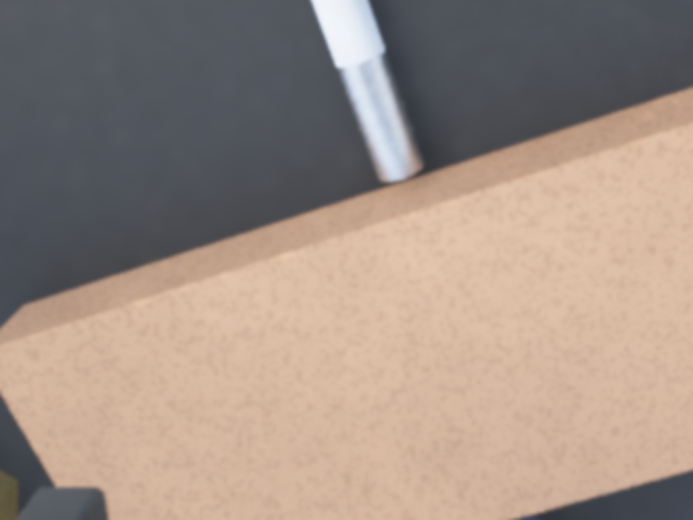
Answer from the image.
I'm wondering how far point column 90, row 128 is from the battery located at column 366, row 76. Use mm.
65 mm

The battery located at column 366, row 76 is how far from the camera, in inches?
7.3 in

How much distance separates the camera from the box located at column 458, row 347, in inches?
7.6 in

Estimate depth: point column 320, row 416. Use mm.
205 mm

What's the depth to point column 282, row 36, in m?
0.195 m

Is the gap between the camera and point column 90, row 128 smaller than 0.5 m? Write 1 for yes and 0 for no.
1

